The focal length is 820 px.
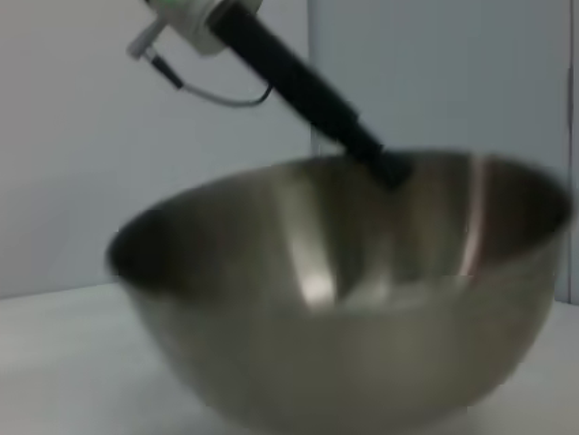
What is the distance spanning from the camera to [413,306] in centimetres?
29.5

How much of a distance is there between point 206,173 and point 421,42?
0.276 metres

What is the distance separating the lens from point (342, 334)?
11.62 inches

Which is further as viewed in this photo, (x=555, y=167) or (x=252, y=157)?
(x=252, y=157)

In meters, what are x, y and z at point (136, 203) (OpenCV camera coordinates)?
(-0.163, -0.014, 0.888)

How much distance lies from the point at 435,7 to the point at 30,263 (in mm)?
471

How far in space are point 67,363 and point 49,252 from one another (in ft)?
0.874

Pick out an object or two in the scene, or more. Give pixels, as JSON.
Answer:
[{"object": "bowl", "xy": [348, 296]}]

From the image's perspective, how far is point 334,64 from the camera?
938 mm

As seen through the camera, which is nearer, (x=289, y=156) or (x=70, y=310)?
(x=70, y=310)

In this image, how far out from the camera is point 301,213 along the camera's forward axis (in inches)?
18.65

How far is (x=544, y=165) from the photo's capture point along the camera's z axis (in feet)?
2.323

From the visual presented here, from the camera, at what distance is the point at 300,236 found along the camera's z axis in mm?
472

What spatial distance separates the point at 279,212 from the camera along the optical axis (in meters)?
0.472

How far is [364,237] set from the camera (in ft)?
1.529

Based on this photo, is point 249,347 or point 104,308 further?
point 104,308

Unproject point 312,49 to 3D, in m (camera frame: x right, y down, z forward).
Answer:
(0.027, -0.195, 0.970)

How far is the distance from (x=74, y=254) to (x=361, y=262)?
475 millimetres
